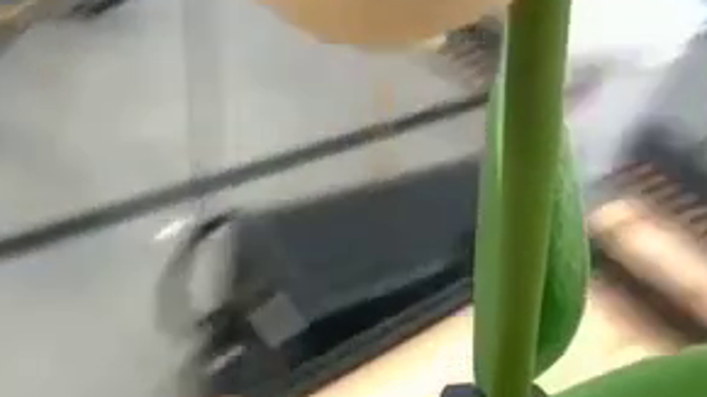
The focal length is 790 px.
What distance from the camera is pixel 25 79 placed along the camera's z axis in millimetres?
2600

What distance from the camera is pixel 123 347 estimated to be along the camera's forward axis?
71.01 inches

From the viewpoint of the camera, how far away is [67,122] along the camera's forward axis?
2.470 m

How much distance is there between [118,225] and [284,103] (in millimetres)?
903

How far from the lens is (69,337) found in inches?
70.79

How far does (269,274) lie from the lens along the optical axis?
120.0cm

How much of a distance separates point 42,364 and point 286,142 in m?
1.168

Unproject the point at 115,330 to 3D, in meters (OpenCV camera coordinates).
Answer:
(-0.544, 0.306, 1.840)

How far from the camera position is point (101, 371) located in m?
1.738

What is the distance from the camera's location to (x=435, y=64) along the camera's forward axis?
133.53 inches

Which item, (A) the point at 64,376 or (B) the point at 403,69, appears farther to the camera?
(B) the point at 403,69

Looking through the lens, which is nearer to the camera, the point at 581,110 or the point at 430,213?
the point at 430,213

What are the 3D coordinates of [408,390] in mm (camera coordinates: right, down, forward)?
(50, 174, 697)

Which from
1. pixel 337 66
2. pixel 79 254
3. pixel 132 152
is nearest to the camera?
pixel 79 254

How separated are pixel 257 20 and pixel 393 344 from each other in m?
2.758

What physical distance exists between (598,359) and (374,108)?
224.5cm

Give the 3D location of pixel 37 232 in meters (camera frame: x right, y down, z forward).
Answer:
(-0.790, 0.092, 2.051)

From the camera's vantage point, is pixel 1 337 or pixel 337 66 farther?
pixel 337 66

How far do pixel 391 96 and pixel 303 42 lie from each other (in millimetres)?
450

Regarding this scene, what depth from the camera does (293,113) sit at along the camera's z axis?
2.818 meters

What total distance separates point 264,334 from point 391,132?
1710 mm

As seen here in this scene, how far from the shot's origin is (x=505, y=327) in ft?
0.296

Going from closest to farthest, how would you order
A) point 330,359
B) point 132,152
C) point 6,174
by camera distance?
1. point 330,359
2. point 6,174
3. point 132,152
